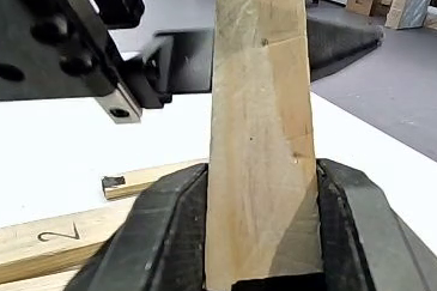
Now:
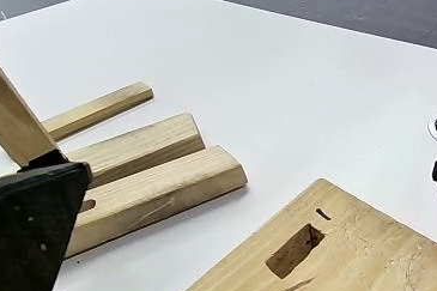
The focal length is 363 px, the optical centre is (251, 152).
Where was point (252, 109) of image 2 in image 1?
hidden
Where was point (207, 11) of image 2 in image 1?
hidden
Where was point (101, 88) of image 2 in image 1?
[189, 147]
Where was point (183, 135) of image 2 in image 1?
hidden
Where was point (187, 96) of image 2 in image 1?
hidden
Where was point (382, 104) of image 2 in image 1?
out of view
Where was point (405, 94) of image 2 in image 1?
out of view
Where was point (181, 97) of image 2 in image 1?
hidden
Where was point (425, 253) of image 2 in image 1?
out of view
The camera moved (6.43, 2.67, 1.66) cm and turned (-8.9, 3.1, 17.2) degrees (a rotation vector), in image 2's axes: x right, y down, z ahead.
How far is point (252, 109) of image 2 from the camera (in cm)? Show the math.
Same point in image 1: hidden, so can't triangulate
Estimated depth ~ 35.1 cm
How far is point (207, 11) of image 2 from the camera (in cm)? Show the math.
Same point in image 1: hidden, so can't triangulate
Estimated depth ~ 57.6 cm
